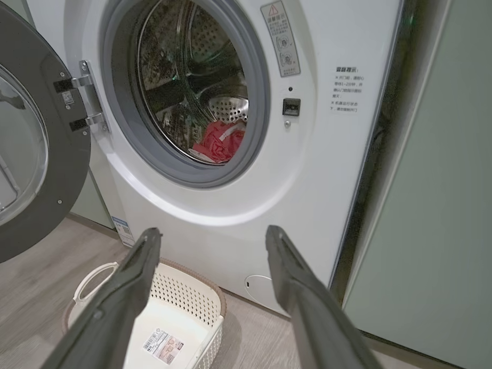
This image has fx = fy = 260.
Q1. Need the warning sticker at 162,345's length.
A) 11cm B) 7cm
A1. B)

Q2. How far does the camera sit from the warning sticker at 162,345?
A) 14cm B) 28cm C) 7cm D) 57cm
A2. D)

